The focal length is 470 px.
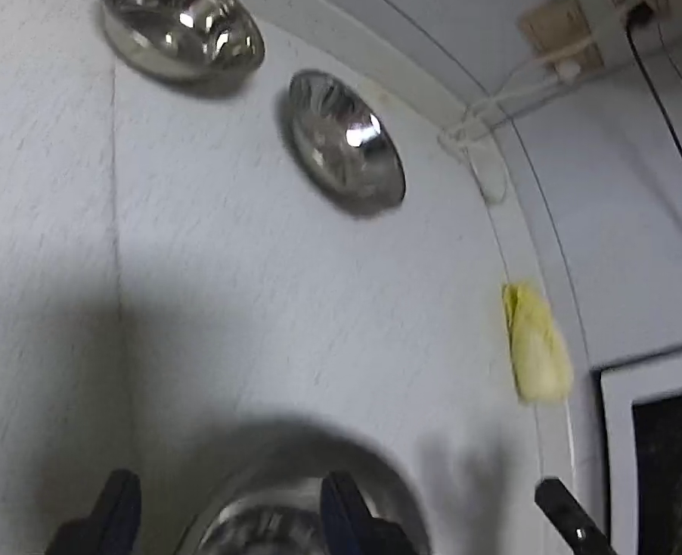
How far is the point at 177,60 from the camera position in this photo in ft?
0.88

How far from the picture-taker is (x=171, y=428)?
0.686 feet

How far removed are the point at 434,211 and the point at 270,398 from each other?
35.1 centimetres

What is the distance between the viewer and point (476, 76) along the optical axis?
565 mm

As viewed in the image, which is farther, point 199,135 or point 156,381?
point 199,135

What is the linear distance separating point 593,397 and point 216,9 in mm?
583

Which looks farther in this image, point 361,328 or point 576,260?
point 576,260

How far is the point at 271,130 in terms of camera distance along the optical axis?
14.13 inches

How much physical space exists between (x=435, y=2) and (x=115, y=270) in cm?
42.6

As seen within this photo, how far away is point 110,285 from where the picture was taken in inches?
8.34

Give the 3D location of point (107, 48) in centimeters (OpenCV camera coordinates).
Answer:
(-14.7, -16.6, 26.5)

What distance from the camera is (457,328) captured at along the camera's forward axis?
0.48 m

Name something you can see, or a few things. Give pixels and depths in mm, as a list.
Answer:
- pale yellow cabbage (537, 348): 515 mm

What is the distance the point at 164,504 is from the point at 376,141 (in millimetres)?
343

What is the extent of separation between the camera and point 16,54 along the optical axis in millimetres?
210

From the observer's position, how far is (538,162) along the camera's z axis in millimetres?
603

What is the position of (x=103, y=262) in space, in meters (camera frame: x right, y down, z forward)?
(-0.118, -0.011, 0.213)

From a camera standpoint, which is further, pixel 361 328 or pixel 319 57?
pixel 319 57
